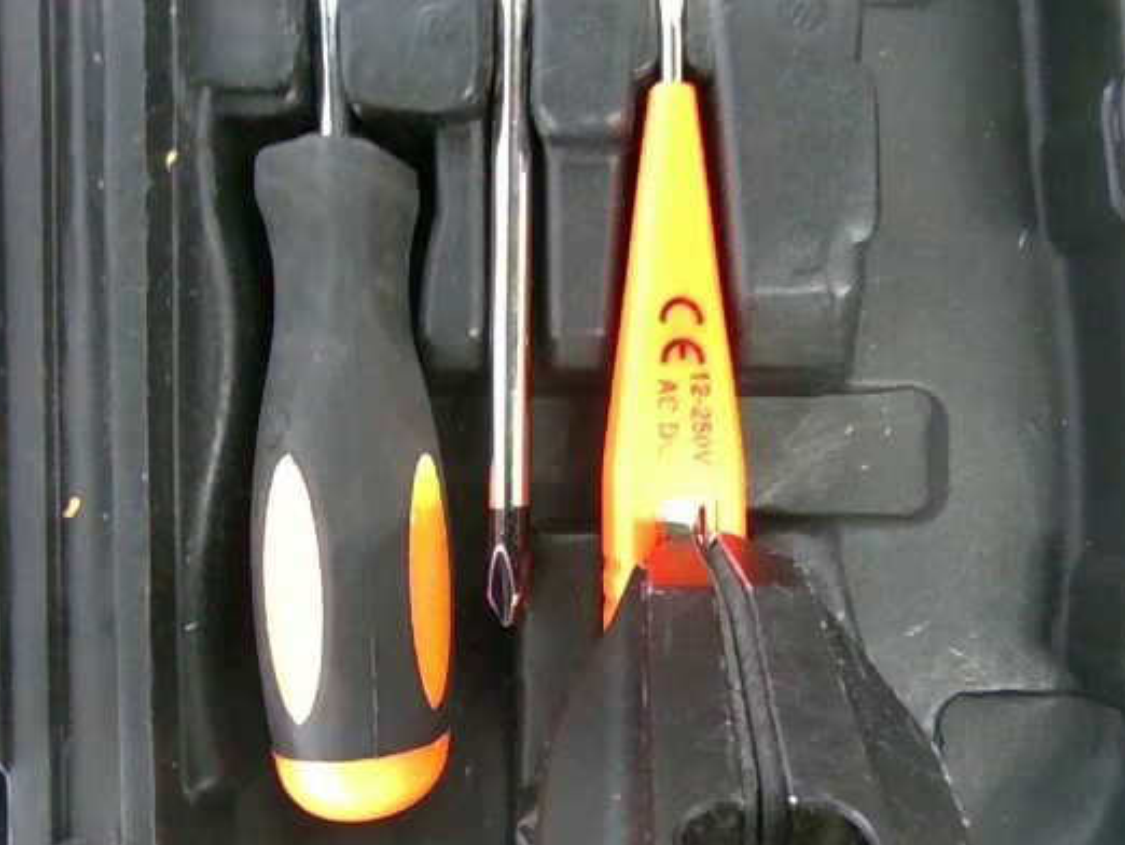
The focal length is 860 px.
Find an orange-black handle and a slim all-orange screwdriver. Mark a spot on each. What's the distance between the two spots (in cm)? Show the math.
Orange-black handle: pixel (345, 580), depth ≈ 9.6 cm
Slim all-orange screwdriver: pixel (679, 367), depth ≈ 10.3 cm
Gap in the image plane ≈ 4.5 cm
Depth gap = 10.3 − 9.6 = 0.7 cm
Total distance = √(gap in the image plane² + depth gap²) = √(4.5² + 0.7²) = 4.6 cm
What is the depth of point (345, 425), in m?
0.097
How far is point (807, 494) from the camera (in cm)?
11.9
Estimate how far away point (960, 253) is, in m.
0.119
